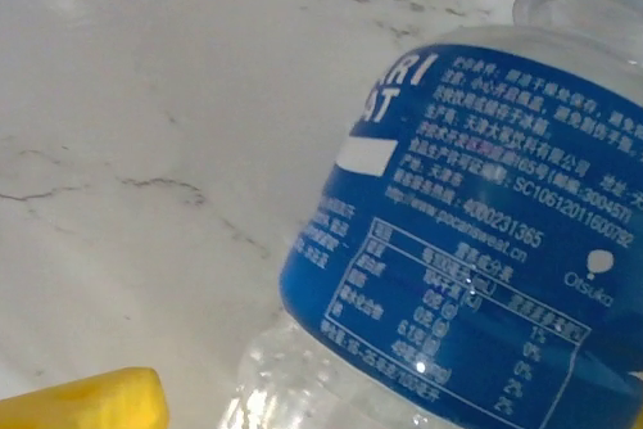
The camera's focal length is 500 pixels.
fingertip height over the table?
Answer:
2.7 centimetres.
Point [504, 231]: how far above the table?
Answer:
5.9 centimetres.
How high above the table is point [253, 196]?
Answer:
0.0 centimetres.
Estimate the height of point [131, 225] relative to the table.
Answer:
0.0 centimetres.
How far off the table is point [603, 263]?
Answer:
6.0 centimetres.
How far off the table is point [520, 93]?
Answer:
5.5 centimetres.
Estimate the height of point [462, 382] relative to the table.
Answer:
6.0 centimetres.
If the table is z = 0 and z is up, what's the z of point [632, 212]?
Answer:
6.0 centimetres.
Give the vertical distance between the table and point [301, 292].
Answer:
4.6 centimetres.
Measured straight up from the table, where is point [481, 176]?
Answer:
5.7 centimetres.
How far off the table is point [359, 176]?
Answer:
4.7 centimetres.
